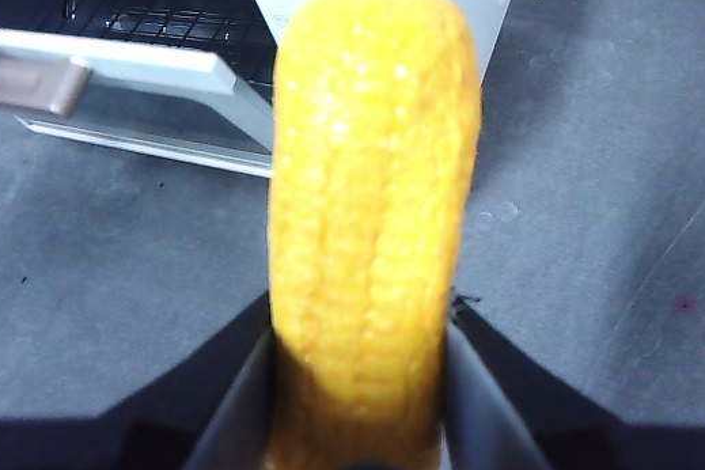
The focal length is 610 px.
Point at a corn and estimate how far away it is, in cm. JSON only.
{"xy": [370, 231], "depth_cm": 9.7}
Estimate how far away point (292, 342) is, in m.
0.106
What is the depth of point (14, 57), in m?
0.266
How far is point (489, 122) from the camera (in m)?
0.448
